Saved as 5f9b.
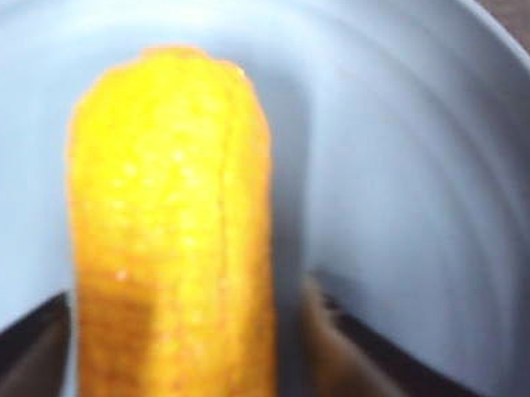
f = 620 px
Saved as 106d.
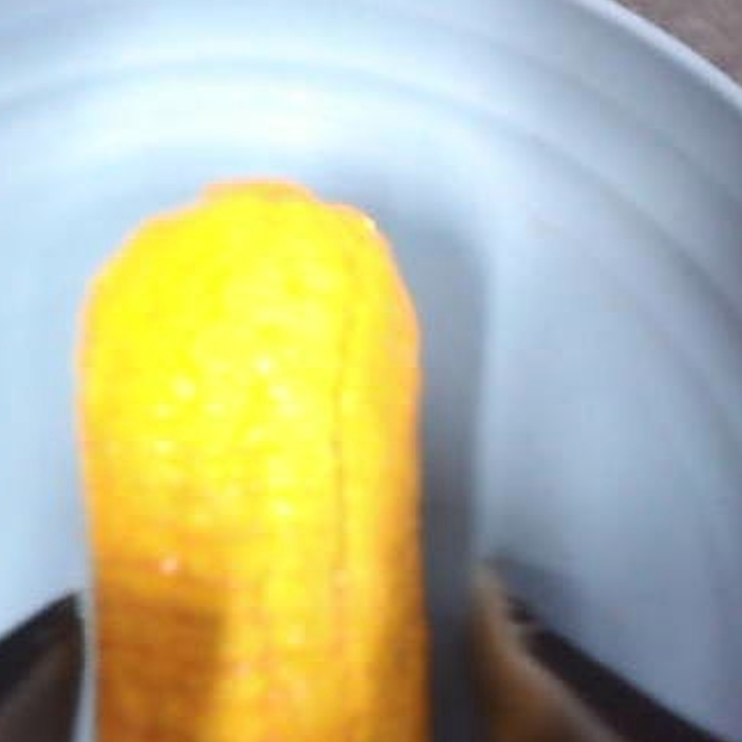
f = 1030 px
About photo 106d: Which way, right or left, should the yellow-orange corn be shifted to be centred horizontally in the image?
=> right
